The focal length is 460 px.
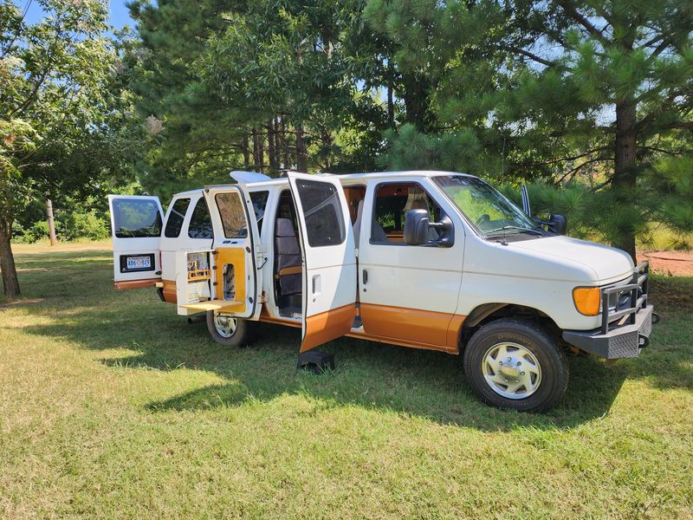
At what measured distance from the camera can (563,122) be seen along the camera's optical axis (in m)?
6.89

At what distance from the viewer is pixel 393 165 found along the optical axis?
722cm

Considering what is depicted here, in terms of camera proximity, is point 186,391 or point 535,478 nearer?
point 535,478

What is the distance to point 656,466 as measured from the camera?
317 centimetres

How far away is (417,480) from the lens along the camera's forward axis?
10.2ft

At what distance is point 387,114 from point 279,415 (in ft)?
25.6

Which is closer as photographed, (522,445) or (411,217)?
(522,445)

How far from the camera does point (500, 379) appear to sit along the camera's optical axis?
13.5ft

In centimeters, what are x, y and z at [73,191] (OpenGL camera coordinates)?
(-666, 166, -1130)

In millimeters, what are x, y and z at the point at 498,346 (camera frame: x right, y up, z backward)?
(1345, -762, -4098)

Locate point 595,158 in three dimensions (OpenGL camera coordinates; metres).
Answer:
(4.62, 1.89, -8.60)

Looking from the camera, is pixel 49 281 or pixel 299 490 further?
pixel 49 281

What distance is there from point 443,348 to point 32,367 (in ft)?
15.8

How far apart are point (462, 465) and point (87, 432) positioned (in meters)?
3.04

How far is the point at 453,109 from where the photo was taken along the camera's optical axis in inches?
274

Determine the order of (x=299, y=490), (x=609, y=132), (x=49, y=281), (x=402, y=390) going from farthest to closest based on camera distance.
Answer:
(x=49, y=281) → (x=609, y=132) → (x=402, y=390) → (x=299, y=490)

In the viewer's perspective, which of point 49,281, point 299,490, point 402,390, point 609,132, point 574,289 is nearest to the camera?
point 299,490

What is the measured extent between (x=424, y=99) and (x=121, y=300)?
767 centimetres

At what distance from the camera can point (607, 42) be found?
639 centimetres

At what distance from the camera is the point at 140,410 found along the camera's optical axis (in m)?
4.27

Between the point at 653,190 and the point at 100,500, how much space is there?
7.21 m

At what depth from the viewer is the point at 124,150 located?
10.6m

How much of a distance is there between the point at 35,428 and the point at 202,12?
1254 centimetres
